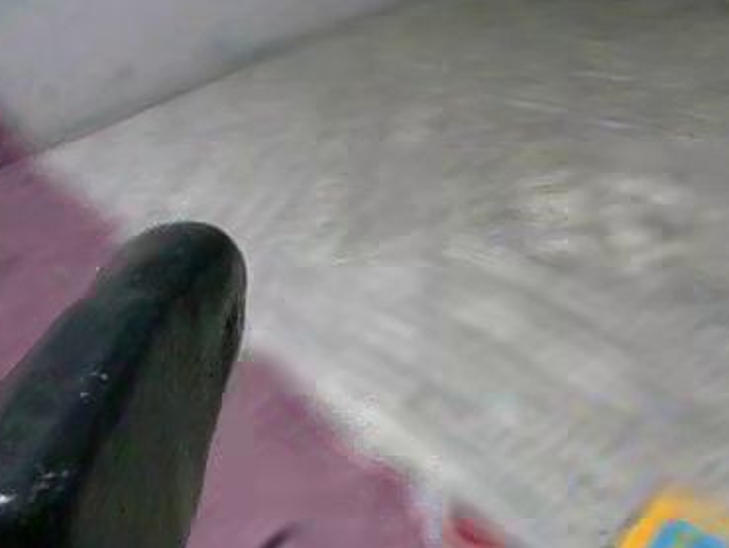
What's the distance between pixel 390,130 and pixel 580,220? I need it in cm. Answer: 39.9 cm
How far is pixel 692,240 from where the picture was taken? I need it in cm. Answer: 75.9 cm
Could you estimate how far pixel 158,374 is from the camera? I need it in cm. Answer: 7.6 cm
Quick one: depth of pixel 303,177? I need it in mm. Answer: 1069 mm
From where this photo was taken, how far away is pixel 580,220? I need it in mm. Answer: 833 mm
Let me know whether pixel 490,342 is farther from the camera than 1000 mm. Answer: no
